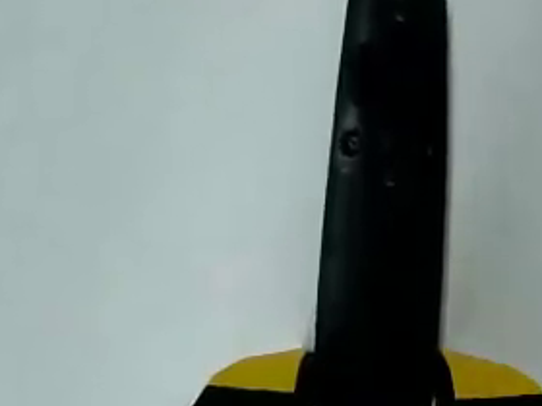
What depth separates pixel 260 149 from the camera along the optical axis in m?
0.148

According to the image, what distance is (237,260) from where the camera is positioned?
0.474ft

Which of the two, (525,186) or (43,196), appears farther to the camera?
(43,196)

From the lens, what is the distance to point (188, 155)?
0.506 feet

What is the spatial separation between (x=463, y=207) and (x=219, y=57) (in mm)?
110

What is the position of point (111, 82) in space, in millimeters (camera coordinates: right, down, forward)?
(-74, -50, 168)

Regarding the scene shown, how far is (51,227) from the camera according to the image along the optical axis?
0.166 metres

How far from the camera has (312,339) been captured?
136 mm

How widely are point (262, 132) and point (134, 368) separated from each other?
0.348ft

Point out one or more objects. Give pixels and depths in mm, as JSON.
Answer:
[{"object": "remote", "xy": [382, 194], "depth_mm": 118}, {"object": "white table", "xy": [86, 155], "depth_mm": 166}]

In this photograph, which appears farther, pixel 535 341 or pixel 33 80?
pixel 33 80

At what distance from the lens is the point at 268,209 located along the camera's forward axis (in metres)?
0.144

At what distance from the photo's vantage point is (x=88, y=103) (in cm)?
17.0

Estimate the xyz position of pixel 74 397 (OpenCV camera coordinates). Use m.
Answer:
(-0.093, 0.087, 0.154)

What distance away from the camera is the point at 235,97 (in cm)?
15.3

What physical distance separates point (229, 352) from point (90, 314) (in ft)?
0.206

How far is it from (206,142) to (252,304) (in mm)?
61

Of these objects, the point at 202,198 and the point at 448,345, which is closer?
the point at 448,345
